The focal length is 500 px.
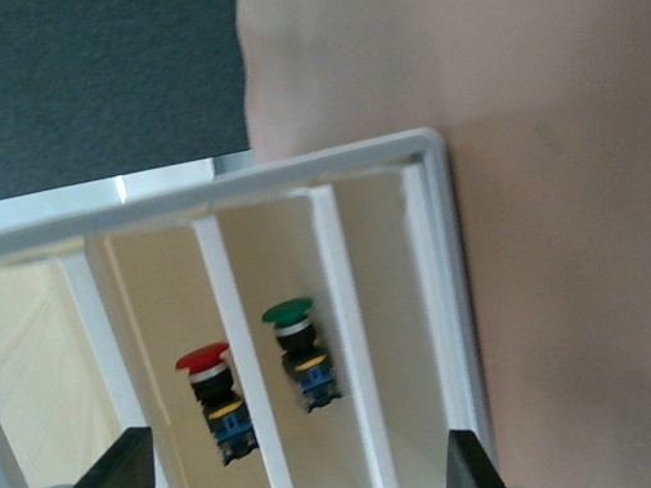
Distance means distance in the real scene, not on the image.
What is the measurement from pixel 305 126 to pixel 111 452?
0.43 meters

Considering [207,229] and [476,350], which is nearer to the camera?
[207,229]

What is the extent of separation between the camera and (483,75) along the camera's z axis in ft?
0.90

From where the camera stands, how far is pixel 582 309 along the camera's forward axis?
0.25 metres

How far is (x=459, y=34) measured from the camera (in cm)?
28.4

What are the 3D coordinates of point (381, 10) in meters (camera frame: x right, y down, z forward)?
(0.038, -0.159, 0.348)

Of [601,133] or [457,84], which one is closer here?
[601,133]

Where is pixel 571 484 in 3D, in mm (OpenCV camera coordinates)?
(147, 143, 286)

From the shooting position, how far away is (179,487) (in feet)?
0.99

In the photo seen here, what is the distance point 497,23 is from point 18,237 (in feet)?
0.84

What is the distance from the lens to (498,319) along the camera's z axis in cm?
31.3

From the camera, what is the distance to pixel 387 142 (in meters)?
0.30

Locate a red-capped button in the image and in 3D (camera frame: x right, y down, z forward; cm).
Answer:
[216, 399], at (-7.5, 10.8, 34.2)

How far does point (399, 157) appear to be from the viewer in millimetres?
307

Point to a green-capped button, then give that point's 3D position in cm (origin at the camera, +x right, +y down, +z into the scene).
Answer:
[304,356], at (-1.5, 8.1, 35.8)

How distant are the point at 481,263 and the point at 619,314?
95mm

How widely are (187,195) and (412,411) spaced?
0.828ft

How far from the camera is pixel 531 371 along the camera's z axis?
295mm

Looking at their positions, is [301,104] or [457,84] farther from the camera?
[301,104]
